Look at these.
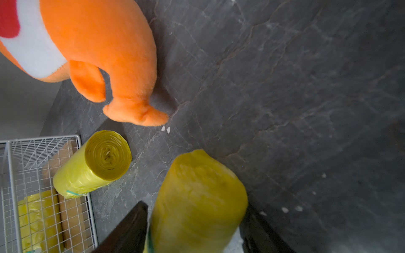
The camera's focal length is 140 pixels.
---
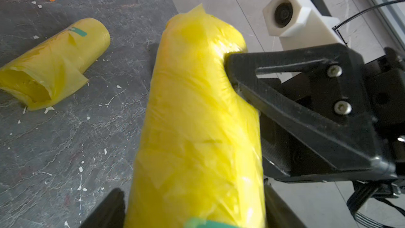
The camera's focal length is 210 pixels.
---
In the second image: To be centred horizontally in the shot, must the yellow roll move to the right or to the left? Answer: right
